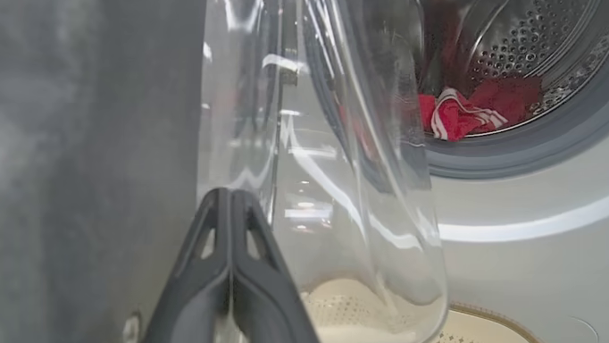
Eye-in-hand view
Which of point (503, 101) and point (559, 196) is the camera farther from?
point (503, 101)
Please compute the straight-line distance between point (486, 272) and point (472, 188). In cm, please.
~10.9 cm
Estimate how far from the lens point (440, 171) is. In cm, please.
~51.1 cm
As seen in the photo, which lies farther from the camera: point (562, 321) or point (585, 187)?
point (562, 321)
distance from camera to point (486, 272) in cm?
~55.3 cm
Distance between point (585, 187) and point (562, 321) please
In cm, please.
~18.4 cm
